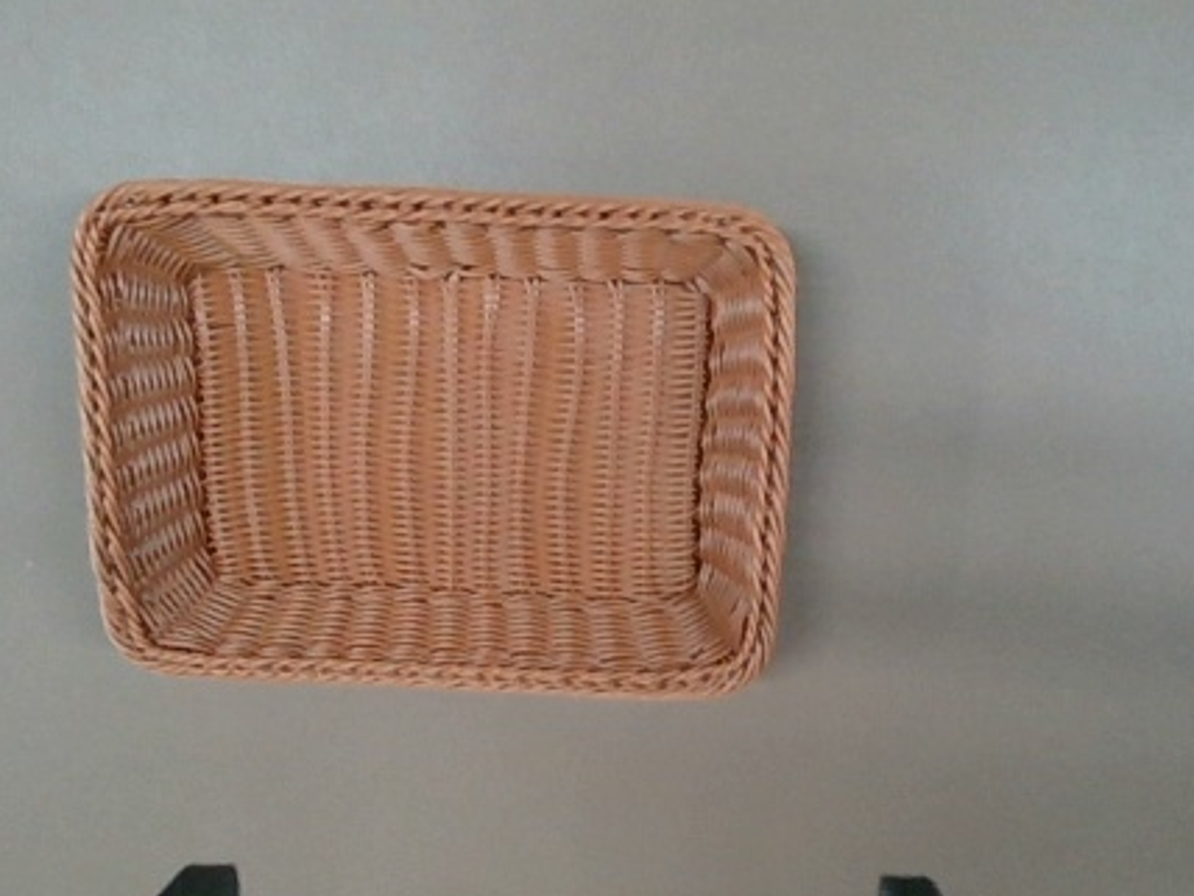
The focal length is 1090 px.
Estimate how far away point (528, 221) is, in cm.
51.1
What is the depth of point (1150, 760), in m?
0.631
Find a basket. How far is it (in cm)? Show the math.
Location: (417, 436)
Edges: (85, 422), (787, 455)
Apparent size = √((787 - 85)² + (455 - 422)²) = 703 px
Actual size ≈ 34.5 cm
Depth = focal length × actual size / apparent size = 1090 × 34.5 / 703 = 53.5 cm
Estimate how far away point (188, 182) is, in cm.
50.6
